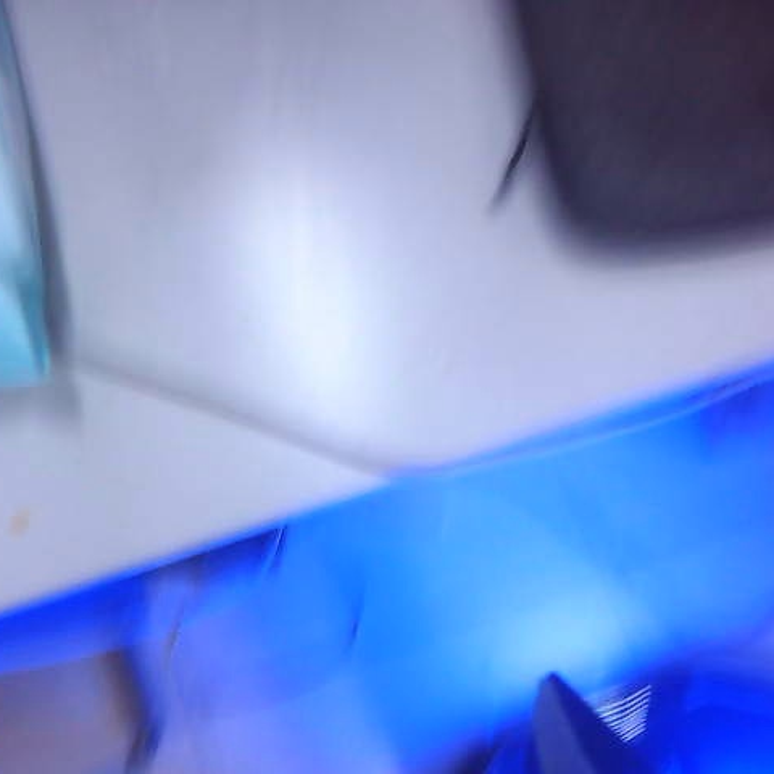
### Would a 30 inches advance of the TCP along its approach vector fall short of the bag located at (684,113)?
nope

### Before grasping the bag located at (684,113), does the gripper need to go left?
nope

